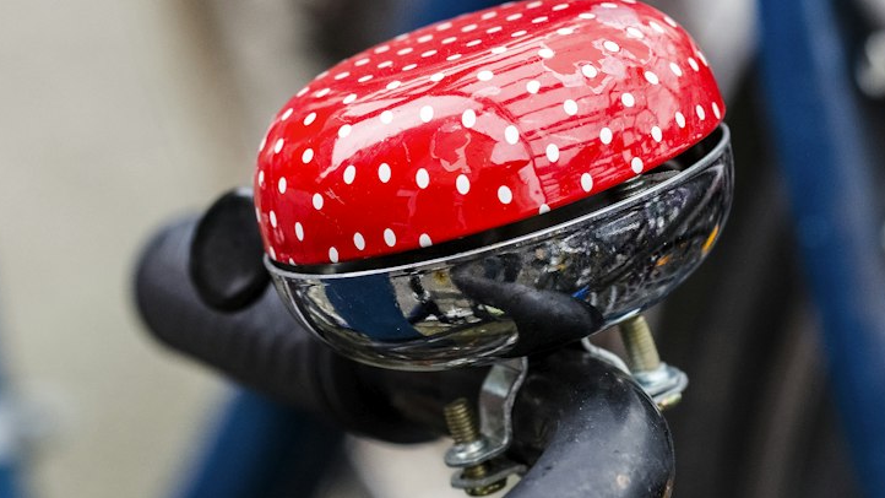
From the lens, the red bicycle bell @ <498, 182> is about 15.3 in away.
The chrome bell base @ <525, 274> is at a depth of 15.4 in.
The range from the camera to point <332, 393> is 17.5 in.
Point <641, 233> lies at roughly 15.6 in from the camera.
The camera sees point <391, 405> at a depth of 17.5 in.
Point <597, 134> has a depth from the camera of 15.5 in.
Straight-line distance, the chrome bell base @ <525, 274> to the red bicycle bell @ <498, 182>: 0.5 in.
